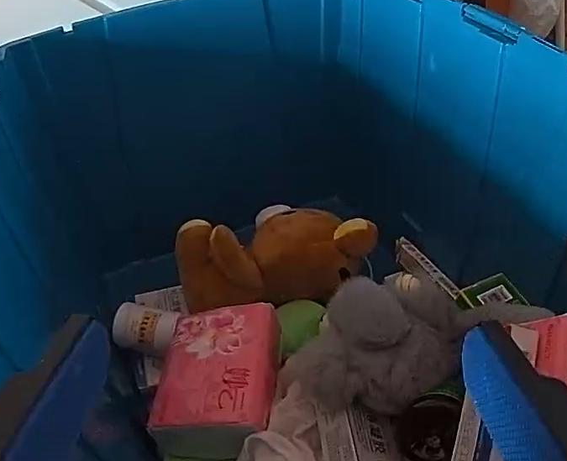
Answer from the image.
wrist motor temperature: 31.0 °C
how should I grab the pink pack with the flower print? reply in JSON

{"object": "pink flower-print pack", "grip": "across two opposite sides", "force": "light", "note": "may be soft, avoid crushing it"}

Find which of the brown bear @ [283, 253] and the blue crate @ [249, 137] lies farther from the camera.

the blue crate

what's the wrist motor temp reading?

The wrist motor temperature reads 31.0 °C.

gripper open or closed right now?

The gripper is open.

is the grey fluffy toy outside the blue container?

No, it's inside the container.

